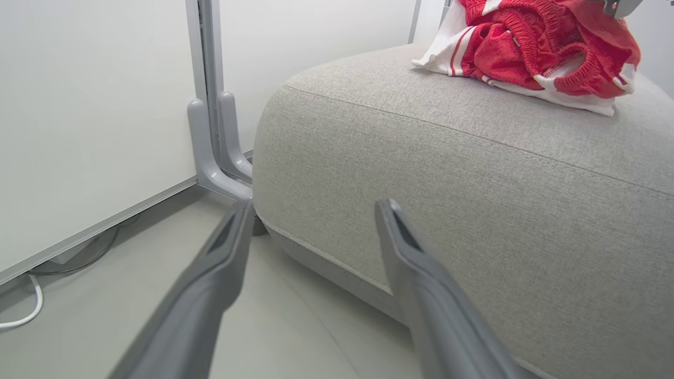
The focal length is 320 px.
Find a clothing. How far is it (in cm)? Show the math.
Location: (528, 43)
Endpoints: (454, 2), (639, 50)
Size in the image = sqrt((639 - 454)^2 + (50 - 2)^2) = 191 px
Real size ≈ 20.4 cm
Distance from the camera = focal length * real size / size in the image = 320 * 20.4 / 191 = 34.2 cm
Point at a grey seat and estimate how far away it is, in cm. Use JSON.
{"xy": [496, 189], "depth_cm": 29.9}
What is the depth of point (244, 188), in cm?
70.3
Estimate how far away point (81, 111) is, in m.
0.471
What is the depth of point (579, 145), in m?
0.284
